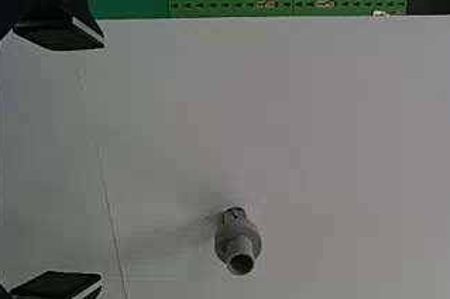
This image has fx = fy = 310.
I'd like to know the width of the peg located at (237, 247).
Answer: 6.5 centimetres
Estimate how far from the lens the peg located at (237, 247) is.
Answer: 39.0 centimetres
